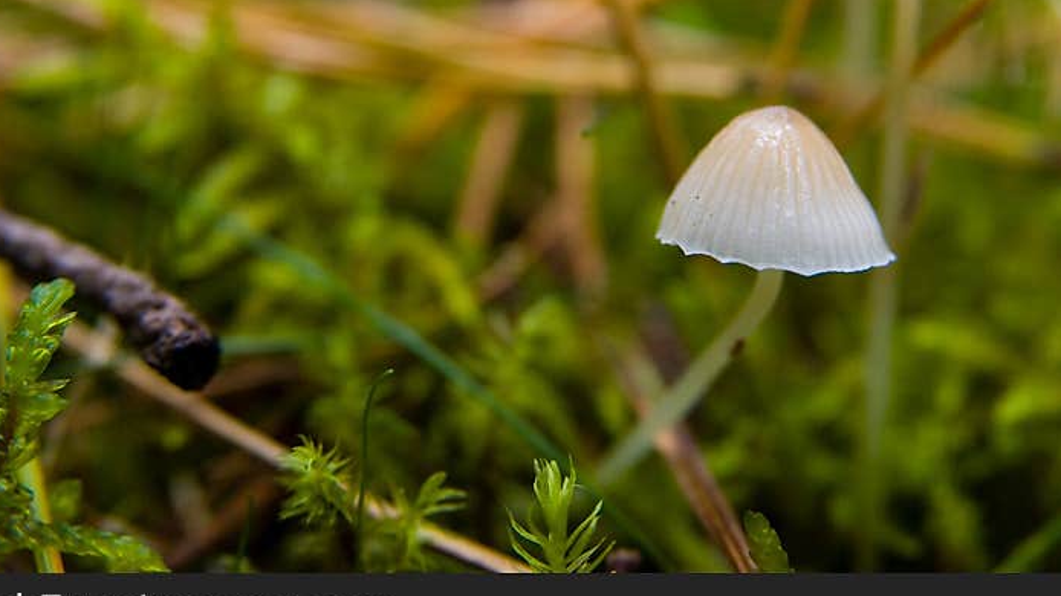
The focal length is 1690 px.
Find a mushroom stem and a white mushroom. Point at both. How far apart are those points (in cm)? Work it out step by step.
Mushroom stem: pixel (887, 277), depth ~ 10.0 cm
White mushroom: pixel (763, 231), depth ~ 8.2 cm
Gap in the image plane ~ 1.0 cm
Depth gap = 10.0 - 8.2 = 1.8 cm
Straight-line distance = sqrt(gap in the image plane**2 + depth gap**2) = sqrt(1.0**2 + 1.8**2) = 2.1 cm
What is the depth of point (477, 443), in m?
0.100
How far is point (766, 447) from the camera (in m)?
0.107
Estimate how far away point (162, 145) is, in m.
0.125
